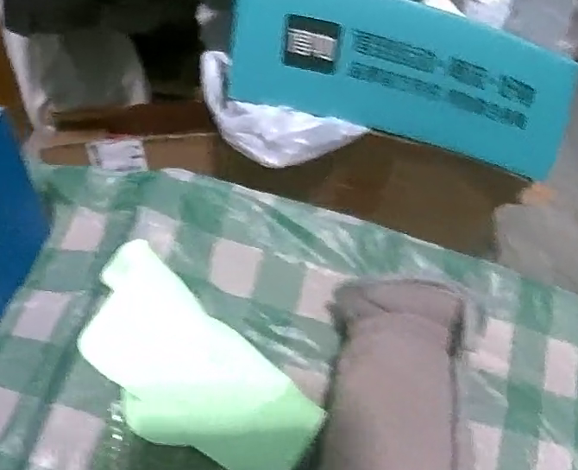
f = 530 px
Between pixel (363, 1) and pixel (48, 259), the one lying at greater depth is pixel (363, 1).
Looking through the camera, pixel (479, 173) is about 0.554 m away.
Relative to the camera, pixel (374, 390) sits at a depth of 0.250 m.
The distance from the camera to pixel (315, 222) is 0.348 m.
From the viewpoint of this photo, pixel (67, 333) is 0.277 m away.
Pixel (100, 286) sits 0.298 m from the camera.
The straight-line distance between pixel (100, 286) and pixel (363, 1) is 0.343 m.
